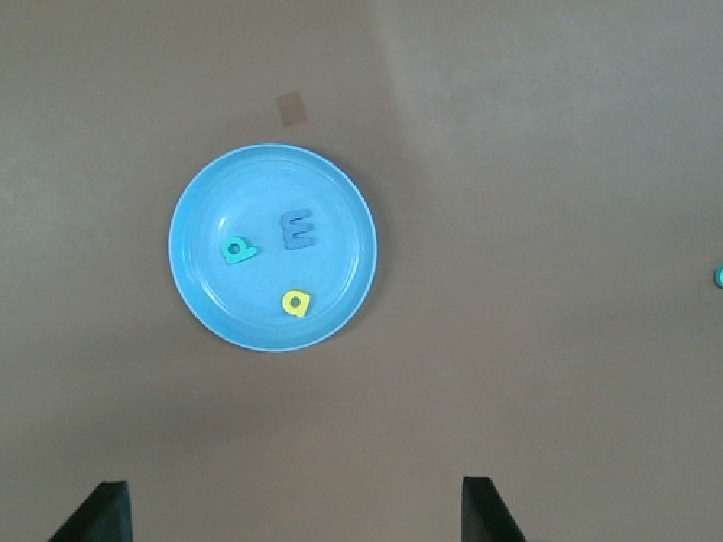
What distance separates the spot at pixel column 700, row 3 from the blue plate at column 203, row 295? In inches, please. Roughly is fine. Tell me briefly. They're about 21 in apart.
Give me the range from the camera to the blue plate at column 203, row 295. In inches, please. Roughly is fine. Tell me briefly. Its depth is about 21 in.
Camera-to-spot at pixel column 341, row 350 range? In inches, please. Roughly is fine. Tell me briefly. Depth: 22 in.
